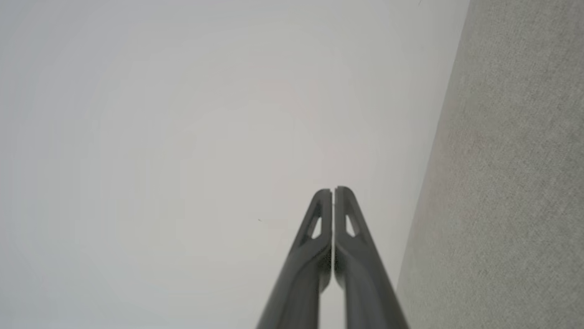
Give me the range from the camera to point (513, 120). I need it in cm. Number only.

20.6

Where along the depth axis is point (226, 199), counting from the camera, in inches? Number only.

27.5

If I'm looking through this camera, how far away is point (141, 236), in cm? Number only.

76.1

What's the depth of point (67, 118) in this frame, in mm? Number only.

607

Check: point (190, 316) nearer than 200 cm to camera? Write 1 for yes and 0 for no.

1

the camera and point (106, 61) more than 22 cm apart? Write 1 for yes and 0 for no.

1

